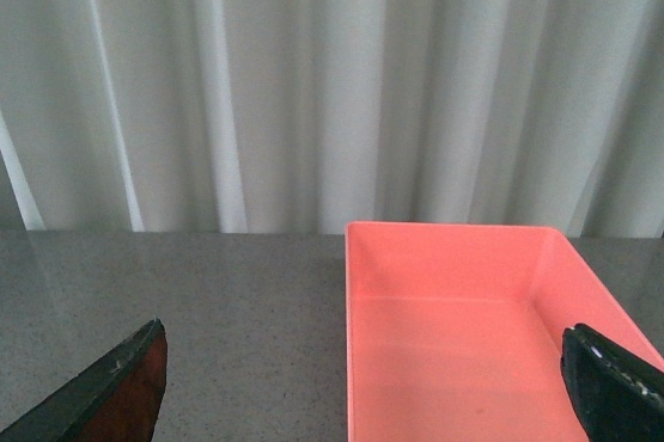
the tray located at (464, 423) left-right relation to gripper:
right
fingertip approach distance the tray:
19.9 cm
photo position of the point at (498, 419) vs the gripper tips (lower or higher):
lower
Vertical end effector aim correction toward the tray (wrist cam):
down
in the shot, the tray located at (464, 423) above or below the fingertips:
below
